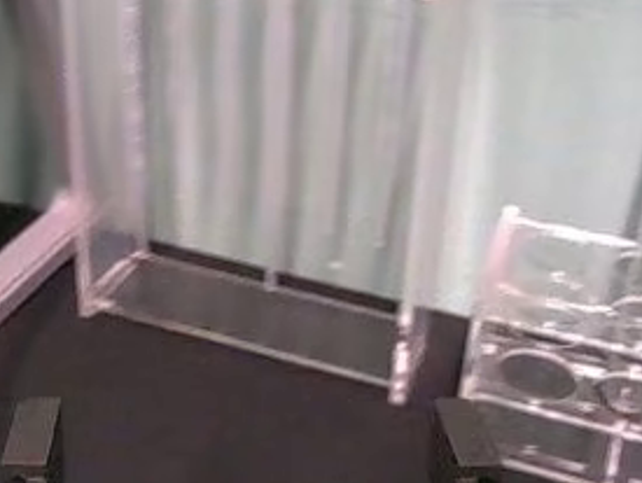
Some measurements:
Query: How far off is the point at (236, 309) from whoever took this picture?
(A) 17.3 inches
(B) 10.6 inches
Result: A
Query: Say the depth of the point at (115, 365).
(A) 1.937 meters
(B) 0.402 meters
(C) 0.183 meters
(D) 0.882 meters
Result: B
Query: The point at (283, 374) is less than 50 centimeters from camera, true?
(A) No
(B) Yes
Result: B
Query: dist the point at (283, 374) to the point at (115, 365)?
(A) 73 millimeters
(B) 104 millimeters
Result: A
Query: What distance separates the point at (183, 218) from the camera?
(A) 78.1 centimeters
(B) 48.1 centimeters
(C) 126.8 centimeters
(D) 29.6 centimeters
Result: B
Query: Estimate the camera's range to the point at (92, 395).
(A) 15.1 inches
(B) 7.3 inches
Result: A
